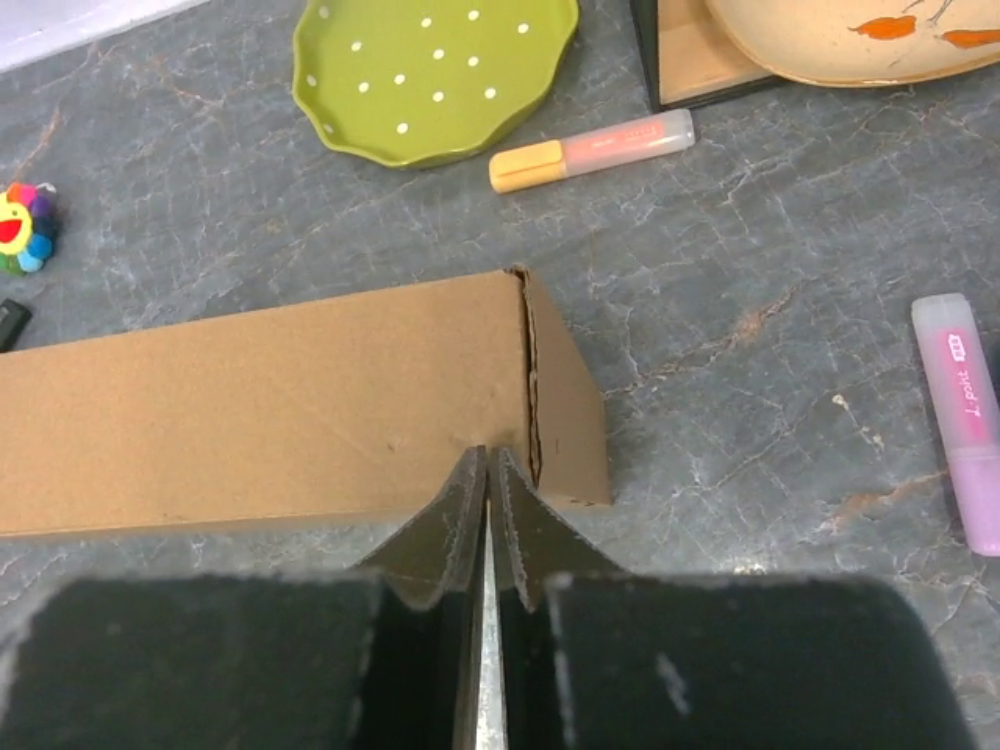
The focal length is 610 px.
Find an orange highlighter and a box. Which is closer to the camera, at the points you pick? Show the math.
Orange highlighter: pixel (661, 133), depth ≈ 33.8 cm
Box: pixel (332, 410), depth ≈ 16.7 cm
Depths: 16.7 < 33.8
Closer: box
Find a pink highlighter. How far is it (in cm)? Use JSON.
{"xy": [963, 397], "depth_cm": 27.1}
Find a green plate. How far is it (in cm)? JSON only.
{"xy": [414, 82], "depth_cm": 39.7}
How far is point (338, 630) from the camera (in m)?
0.032
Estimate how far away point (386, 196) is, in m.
0.395
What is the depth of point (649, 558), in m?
0.308
